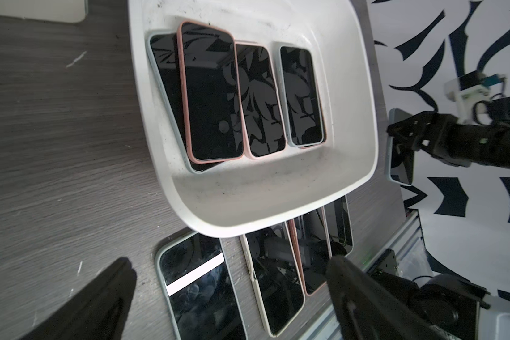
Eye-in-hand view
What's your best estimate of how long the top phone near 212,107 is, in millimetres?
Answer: 148 millimetres or so.
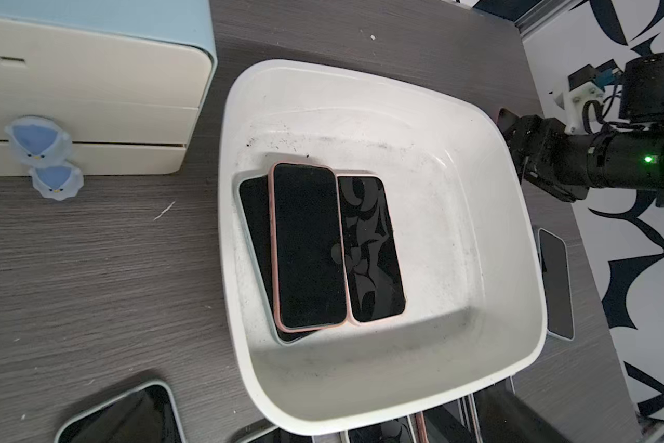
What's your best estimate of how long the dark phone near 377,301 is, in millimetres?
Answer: 145 millimetres or so.
